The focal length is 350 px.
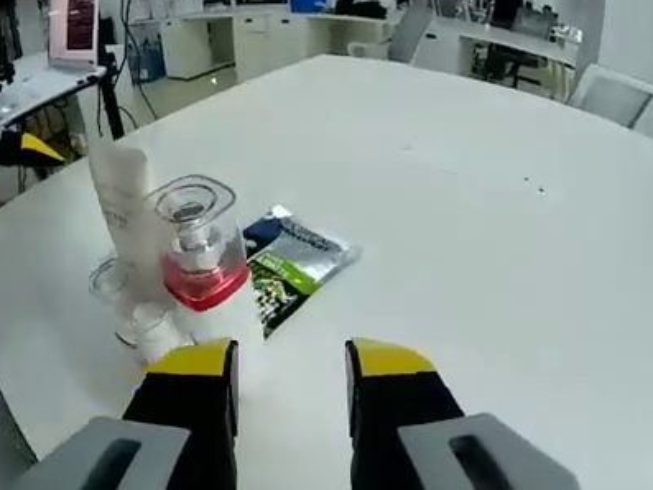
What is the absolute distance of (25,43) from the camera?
3085 millimetres

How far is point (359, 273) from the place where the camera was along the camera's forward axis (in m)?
0.335

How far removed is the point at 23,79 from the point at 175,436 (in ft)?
3.148

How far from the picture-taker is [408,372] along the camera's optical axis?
0.091 m

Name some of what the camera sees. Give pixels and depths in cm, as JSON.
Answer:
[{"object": "red-collared pump bottle", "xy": [199, 270], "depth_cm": 15.0}]

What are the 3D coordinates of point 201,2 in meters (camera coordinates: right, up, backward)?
(-1.299, 2.538, -2.846)

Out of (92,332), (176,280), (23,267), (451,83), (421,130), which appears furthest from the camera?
(451,83)

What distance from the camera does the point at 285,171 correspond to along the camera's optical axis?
1.557 feet

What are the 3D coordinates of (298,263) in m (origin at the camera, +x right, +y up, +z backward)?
(-0.027, -0.019, -0.339)

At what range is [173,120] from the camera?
0.625 meters

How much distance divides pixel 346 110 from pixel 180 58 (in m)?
3.286

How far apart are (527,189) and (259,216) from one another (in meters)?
0.379

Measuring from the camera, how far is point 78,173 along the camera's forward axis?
1.534ft

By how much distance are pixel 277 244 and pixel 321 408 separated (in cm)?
17.9

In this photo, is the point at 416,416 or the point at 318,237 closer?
the point at 416,416

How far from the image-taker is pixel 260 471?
0.644 feet

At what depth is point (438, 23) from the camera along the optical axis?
2.092 m

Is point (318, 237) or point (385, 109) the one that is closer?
point (318, 237)
